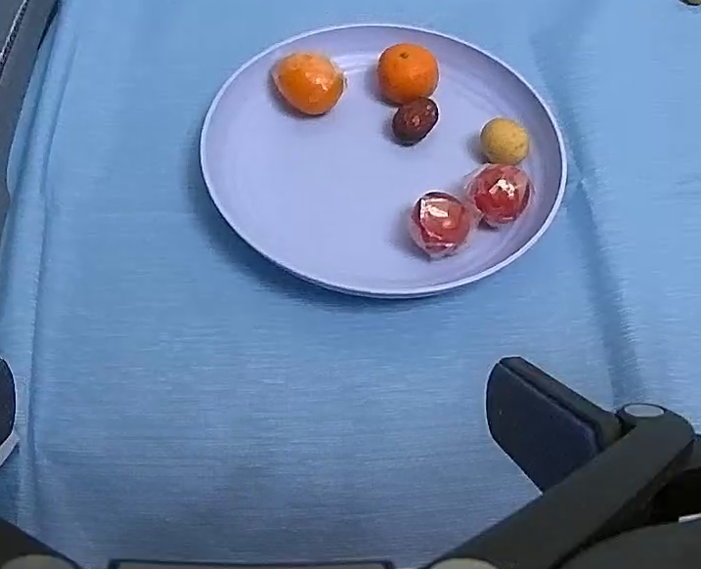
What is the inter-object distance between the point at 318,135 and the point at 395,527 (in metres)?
0.224

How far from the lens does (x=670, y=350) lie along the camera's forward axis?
341 millimetres

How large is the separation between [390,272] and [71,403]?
16.7cm

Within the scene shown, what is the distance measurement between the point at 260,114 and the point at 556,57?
205 mm

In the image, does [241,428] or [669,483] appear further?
[241,428]

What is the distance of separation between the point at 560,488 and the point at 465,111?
36.4 cm

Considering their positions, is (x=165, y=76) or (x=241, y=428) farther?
(x=165, y=76)

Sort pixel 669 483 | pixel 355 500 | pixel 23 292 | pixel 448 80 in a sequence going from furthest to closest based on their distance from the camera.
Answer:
pixel 448 80 > pixel 23 292 > pixel 355 500 > pixel 669 483

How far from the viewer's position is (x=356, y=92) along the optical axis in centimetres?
42.9

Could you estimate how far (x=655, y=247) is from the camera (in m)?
0.373

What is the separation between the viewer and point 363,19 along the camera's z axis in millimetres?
479

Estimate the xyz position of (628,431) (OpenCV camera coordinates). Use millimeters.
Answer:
(42, 23, 102)

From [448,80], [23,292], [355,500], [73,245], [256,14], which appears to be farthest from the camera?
[256,14]

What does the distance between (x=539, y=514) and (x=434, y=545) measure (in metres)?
0.237

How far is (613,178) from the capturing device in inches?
15.63

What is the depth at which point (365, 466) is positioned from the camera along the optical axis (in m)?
0.315

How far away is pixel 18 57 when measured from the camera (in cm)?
41.4

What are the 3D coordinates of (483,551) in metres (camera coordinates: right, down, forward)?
(0.014, 0.027, 0.070)

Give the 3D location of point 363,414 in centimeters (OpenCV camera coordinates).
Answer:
(0.6, 5.9, 32.8)

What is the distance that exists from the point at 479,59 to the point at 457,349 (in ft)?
0.617

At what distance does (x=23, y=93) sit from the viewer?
0.418 meters

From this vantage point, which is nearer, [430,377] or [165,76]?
[430,377]

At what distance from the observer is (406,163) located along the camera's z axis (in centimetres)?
40.2
